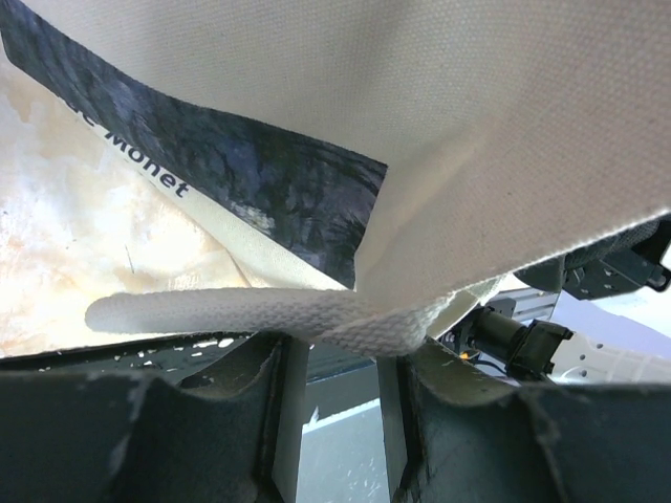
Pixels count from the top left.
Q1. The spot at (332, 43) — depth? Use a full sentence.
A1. The spot at (332, 43) has a depth from the camera of 4.1 inches.

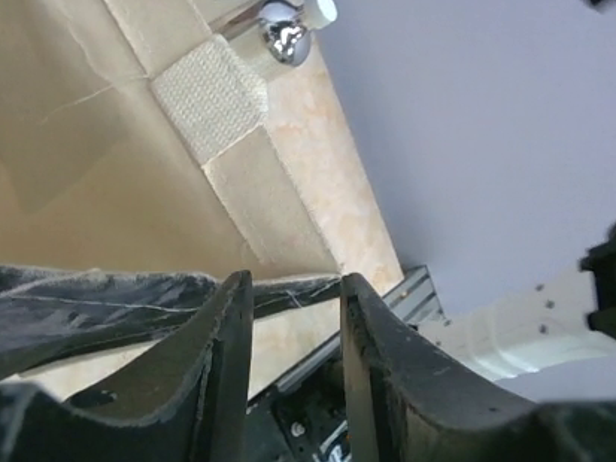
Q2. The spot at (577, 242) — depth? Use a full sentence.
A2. The spot at (577, 242) has a depth from the camera of 30.7 inches.

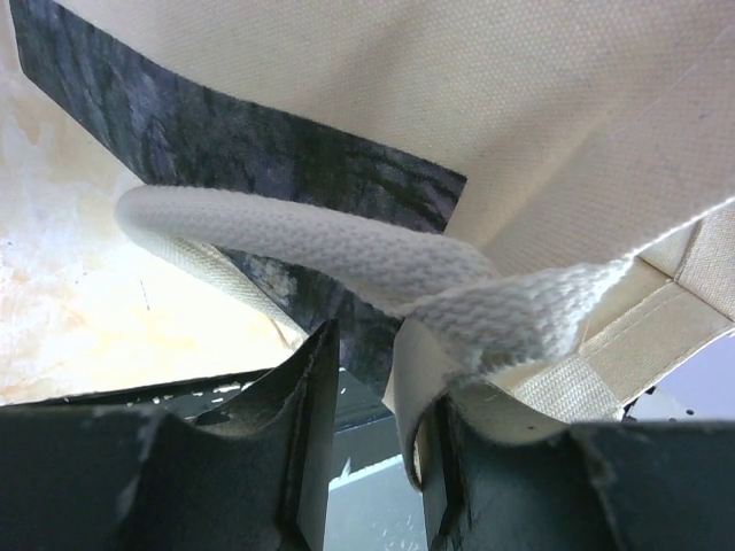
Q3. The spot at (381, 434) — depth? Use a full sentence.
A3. The spot at (381, 434) has a depth from the camera of 17.5 inches.

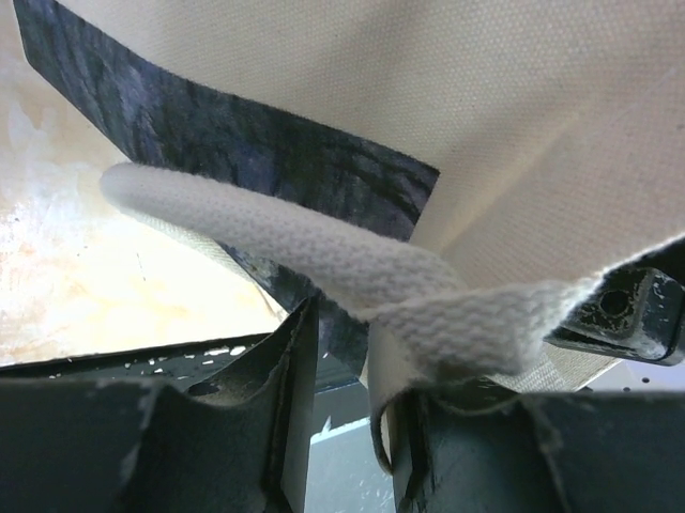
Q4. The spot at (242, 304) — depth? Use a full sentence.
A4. The spot at (242, 304) has a depth from the camera of 12.4 inches.

